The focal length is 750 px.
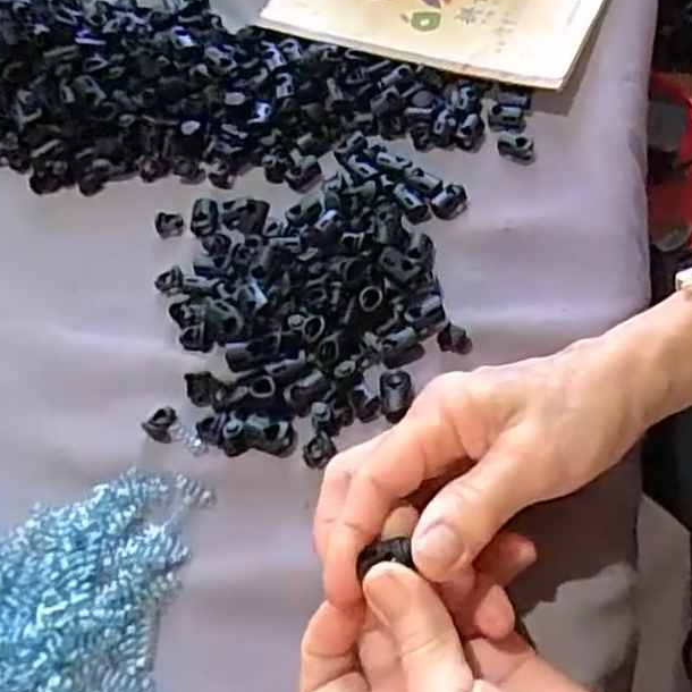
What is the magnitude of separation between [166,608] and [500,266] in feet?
0.685

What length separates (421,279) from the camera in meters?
0.370

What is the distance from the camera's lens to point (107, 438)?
1.208ft

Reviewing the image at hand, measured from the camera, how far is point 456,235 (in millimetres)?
381

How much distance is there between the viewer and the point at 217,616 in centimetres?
32.3

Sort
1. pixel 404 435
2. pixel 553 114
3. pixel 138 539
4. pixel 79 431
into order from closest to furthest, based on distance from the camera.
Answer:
pixel 404 435 → pixel 138 539 → pixel 79 431 → pixel 553 114

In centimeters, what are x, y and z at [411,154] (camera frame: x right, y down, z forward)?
(3.7, -10.9, 41.0)

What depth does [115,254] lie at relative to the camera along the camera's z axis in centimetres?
42.4

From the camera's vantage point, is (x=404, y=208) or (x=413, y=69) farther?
(x=413, y=69)

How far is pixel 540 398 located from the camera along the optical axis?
0.870 feet

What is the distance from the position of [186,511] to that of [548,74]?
0.984ft

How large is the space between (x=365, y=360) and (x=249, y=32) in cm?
24.1

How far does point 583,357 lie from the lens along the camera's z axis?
279mm

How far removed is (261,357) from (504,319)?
0.380 feet

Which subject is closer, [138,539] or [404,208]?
[138,539]

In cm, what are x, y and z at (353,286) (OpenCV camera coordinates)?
(0.5, -3.0, 36.1)

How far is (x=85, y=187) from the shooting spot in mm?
449

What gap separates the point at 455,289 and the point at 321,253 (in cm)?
7.0

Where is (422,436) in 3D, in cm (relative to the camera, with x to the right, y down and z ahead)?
(2.9, 3.1, 27.4)

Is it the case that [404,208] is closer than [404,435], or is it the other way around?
[404,435]

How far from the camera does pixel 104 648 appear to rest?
32.0 cm

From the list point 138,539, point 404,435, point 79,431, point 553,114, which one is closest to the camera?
point 404,435

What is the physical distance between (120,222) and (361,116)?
147 millimetres
